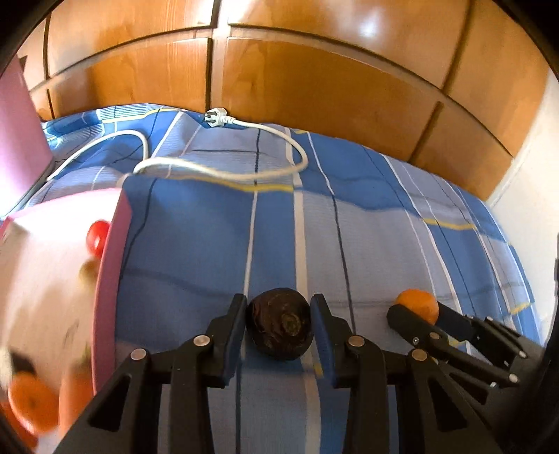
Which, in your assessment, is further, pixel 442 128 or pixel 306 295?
pixel 442 128

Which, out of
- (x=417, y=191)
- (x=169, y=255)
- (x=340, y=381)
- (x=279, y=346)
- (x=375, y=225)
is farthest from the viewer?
(x=417, y=191)

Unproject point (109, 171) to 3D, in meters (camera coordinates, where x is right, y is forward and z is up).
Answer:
(-0.169, 0.158, 0.072)

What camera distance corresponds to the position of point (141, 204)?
0.15 meters

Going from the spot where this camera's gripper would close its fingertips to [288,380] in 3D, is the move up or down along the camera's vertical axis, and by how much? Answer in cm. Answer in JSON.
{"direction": "down", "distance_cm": 4.5}

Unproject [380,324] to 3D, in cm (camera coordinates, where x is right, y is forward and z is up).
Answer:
(7.6, 13.8, -6.0)

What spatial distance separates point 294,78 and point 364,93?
0.11 meters

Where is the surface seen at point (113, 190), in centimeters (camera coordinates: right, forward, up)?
(-13.0, 12.9, 4.1)

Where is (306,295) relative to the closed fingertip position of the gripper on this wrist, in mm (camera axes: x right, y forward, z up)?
(20, 14, -1)

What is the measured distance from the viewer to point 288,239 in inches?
6.72

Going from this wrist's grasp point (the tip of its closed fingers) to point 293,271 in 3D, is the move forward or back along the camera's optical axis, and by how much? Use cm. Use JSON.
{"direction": "forward", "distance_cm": 2.5}

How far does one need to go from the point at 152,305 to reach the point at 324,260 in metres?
0.13

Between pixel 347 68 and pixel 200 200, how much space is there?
281mm

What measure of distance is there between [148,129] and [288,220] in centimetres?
25.4

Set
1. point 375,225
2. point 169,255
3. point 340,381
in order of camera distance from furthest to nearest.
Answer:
point 375,225 > point 169,255 > point 340,381

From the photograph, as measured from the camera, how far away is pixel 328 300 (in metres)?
0.14

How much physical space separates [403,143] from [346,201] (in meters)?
0.25

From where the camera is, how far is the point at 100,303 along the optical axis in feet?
0.28

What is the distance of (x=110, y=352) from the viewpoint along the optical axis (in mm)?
84

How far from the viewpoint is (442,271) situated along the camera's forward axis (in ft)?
0.59

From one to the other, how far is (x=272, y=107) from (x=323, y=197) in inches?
7.42

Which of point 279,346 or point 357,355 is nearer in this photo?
point 357,355

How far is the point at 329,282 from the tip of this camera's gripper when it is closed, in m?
0.04

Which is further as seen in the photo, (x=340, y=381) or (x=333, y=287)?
(x=333, y=287)

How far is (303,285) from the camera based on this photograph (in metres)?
0.15

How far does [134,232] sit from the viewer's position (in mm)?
144

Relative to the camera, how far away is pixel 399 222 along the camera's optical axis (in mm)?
205
